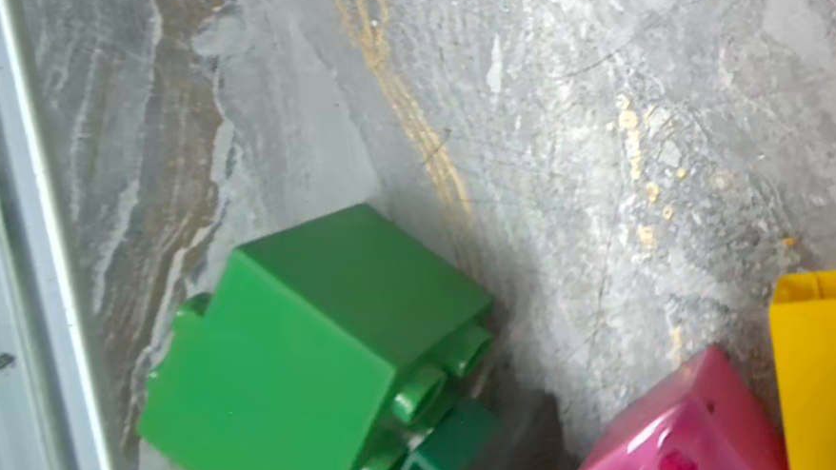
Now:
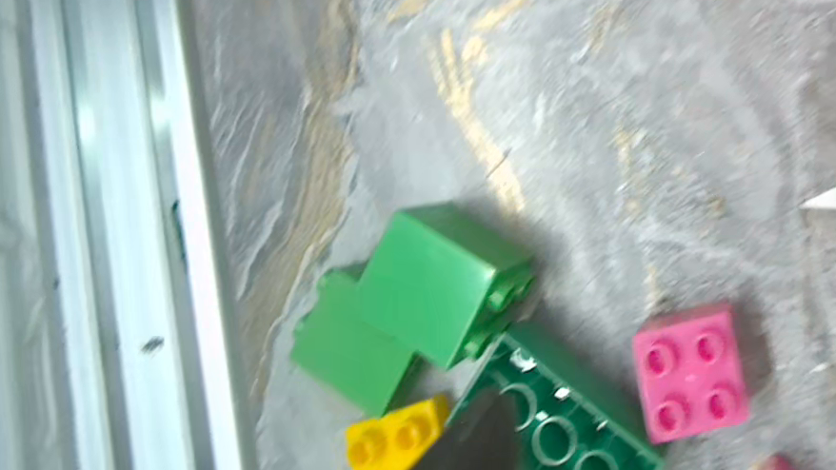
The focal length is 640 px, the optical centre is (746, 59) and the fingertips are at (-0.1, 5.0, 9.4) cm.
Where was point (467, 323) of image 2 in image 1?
[359, 443]
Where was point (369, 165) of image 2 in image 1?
[249, 137]
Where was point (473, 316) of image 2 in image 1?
[367, 432]
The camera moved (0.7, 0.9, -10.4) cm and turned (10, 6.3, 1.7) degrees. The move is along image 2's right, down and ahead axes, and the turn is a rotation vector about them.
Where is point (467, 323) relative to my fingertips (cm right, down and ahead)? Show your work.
In image 1: (359, 443)
Lens distortion: small
With the camera's turn undone = (359, 443) rotated by (-10, -6.3, -1.7) degrees = (204, 675)
Shift in y = 675 - 323 = 352 px
Pixels from centre = 675 - 59 = 616 px
Depth = (focal length * move down - pixels from centre * move ahead) / shift = (640 * 0.9 - 616 * (-10.4)) / 352 = (576 - (-6406.4)) / 352 = 6982.4 / 352 = 19.8 cm
Right of the camera ≈ -8.6 cm
Down from the camera ≈ 7.7 cm
Offset = (right, down, depth) - fingertips = (-8.6, 7.7, 19.8) - (-0.1, 5.0, 9.4) = (-8.5, 2.7, 10.4) cm
If I closed now, would that point be between the fingertips? no
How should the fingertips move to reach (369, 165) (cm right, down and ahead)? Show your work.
In image 1: (249, 137)
Lens distortion: small
With the camera's turn undone = (249, 137) rotated by (-10, -6.3, -1.7) degrees = (104, 287)
Shift in x = 104 - 369 = -265 px
Pixels from centre = 104 - 746 = -642 px
Depth = (focal length * move right - pixels from centre * move ahead) / shift = (640 * 0.7 - (-642) * (-10.4)) / (-265) = (448 - 6676.8) / (-265) = -6228.8 / (-265) = 23.5 cm
Right of the camera ≈ -13.8 cm
Down from the camera ≈ 3.6 cm
Offset = (right, down, depth) - fingertips = (-13.8, 3.6, 23.5) - (-0.1, 5.0, 9.4) = (-13.7, -1.4, 14.1) cm
If I closed now, would that point be between the fingertips? no
